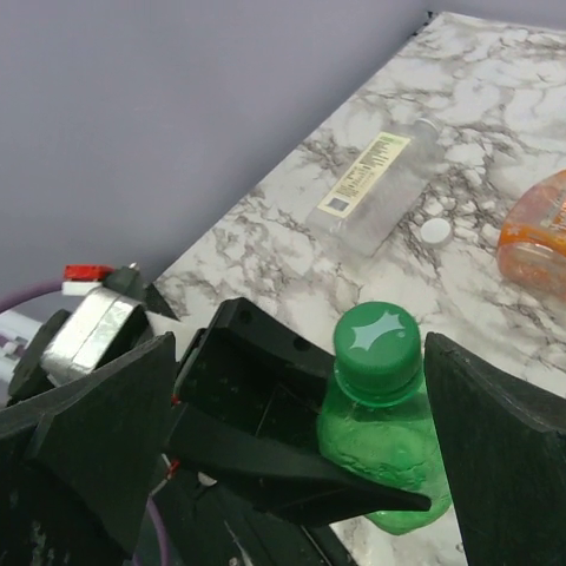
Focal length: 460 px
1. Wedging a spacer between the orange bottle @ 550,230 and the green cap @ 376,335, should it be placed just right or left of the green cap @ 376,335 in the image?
Right
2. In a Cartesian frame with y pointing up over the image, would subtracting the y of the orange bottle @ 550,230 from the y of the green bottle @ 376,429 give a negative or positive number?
Negative
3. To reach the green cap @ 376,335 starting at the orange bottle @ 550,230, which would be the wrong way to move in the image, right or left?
Right
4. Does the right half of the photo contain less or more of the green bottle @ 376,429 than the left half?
More
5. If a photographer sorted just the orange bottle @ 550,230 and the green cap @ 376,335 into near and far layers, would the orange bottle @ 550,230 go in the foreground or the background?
The background
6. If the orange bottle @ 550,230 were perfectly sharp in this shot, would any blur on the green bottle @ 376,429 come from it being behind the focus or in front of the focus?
In front of the focus
